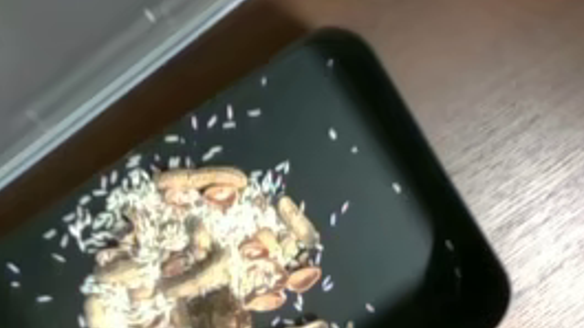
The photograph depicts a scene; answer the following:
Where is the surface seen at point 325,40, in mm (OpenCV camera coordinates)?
(16, -63, 362)

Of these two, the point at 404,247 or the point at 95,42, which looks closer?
the point at 95,42

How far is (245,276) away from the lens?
0.389 m

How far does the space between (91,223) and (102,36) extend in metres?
0.096

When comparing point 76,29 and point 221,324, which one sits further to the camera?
point 221,324

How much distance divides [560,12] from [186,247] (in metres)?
0.242

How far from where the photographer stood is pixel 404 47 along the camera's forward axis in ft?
1.259

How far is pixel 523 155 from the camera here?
1.354ft

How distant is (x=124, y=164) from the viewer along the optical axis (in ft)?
1.193

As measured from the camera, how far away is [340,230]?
0.396m

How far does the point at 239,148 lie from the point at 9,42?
0.412 ft

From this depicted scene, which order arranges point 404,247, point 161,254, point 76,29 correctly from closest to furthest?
point 76,29, point 161,254, point 404,247

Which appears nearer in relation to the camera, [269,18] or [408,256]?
[269,18]

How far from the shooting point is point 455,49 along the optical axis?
0.390m

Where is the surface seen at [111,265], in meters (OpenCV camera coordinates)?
(-0.094, 0.052, 0.374)

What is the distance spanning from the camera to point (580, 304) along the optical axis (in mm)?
443

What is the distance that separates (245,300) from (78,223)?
0.322ft

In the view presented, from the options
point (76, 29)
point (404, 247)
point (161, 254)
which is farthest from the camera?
point (404, 247)

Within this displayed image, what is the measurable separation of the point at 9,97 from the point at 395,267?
0.739 feet

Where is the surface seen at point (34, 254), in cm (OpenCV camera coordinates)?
(-13.3, 4.6, 36.7)

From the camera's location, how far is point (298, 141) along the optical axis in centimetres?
38.0

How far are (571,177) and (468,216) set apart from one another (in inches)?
3.23

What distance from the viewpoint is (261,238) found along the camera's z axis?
0.387 metres
